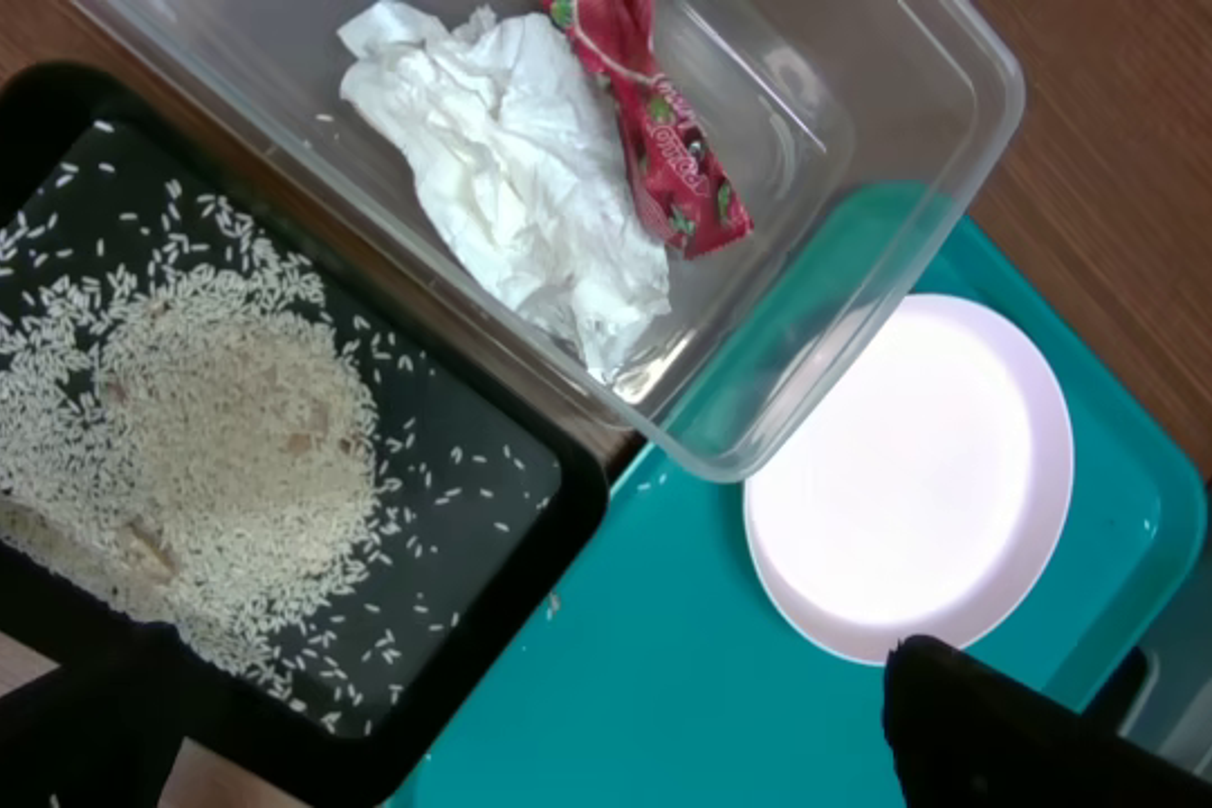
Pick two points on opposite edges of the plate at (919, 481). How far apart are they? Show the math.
True span ~ 18.7 cm
Edges: (803, 634), (1045, 356)
Span in the image = sqrt((1045 - 803)**2 + (634 - 356)**2) = 369 px
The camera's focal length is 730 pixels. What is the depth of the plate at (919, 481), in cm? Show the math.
Depth = focal length * true span / span in the image = 730 * 18.7 / 369 = 37.0 cm
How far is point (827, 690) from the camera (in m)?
0.386
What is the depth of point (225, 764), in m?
0.328
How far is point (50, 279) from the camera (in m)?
0.290
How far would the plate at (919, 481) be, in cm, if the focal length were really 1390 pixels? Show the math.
Depth = focal length * true span / span in the image = 1390 * 18.7 / 369 = 70.4 cm
